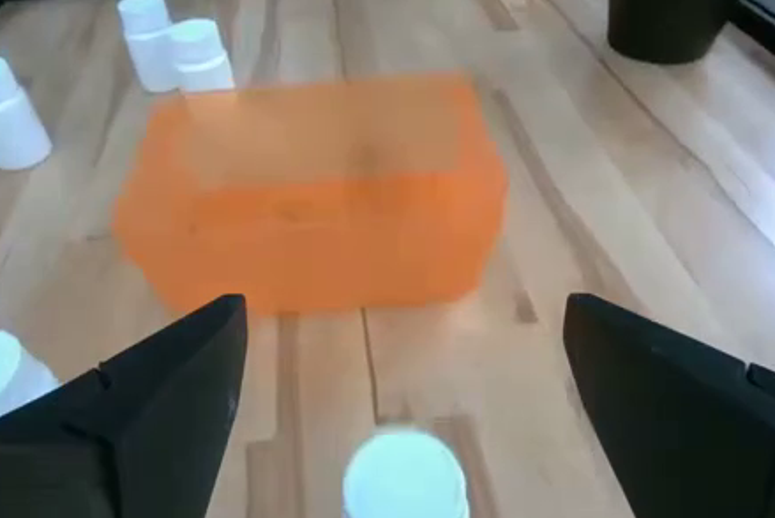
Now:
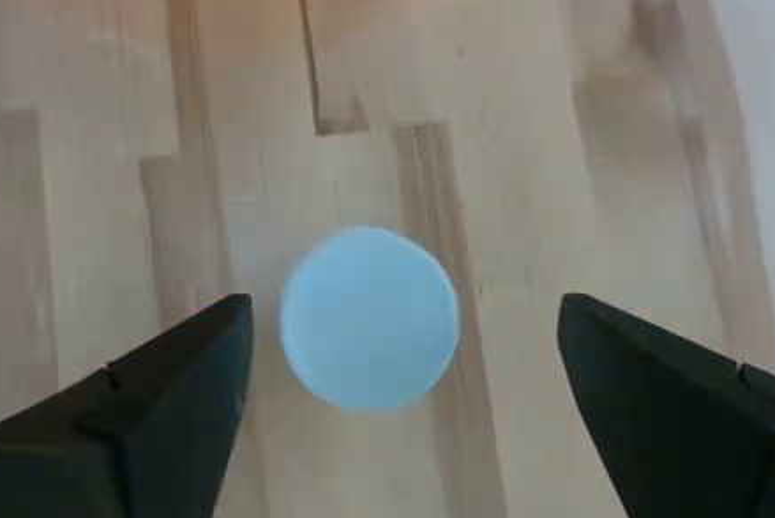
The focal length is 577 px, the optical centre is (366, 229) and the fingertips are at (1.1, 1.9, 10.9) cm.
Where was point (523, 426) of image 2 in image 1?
out of view
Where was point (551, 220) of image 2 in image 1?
[567, 488]
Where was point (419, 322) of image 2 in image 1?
[432, 486]
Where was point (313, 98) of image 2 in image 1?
[373, 401]
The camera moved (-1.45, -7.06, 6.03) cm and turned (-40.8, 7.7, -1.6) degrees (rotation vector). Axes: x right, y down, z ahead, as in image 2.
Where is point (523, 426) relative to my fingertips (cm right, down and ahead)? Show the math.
In image 1: out of view, so can't triangulate
Estimated depth ≈ 18.8 cm
Right of the camera = (x − centre x) × depth / focal length = (523 − 366) × 18.8 / 577 = 5.1 cm
Down from the camera = (y − centre y) × depth / focal length = (426 − 229) × 18.8 / 577 = 6.4 cm
Offset = (right, down, depth) − fingertips = (5.1, 6.4, 18.8) − (1.1, 1.9, 10.9) = (4.0, 4.5, 7.9) cm
Between the fingers? no
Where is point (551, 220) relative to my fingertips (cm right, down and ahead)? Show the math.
In image 1: (567, 488)
Lens distortion: small
Corrected for the turn = (567, 488) rotated by (40.8, -7.7, 1.6) degrees = (472, 59)
Shift in y = 59 − 220 = -161 px
Pixels from centre = 59 − 229 = -170 px
Depth = (focal length × move down − pixels from centre × move ahead) / shift = (577 × (-7.06) − (-170) × 6.03) / (-161) = (-4073.62 − (-1025.1)) / (-161) = -3048.52 / (-161) = 18.9 cm
Right of the camera = (x − centre x) × depth / focal length = (551 − 366) × 18.9 / 577 = 6.1 cm
Down from the camera = (y − centre y) × depth / focal length = (220 − 229) × 18.9 / 577 = -0.3 cm
Offset = (right, down, depth) − fingertips = (6.1, -0.3, 18.9) − (1.1, 1.9, 10.9) = (5.0, -2.2, 8.0) cm
Between the fingers? no
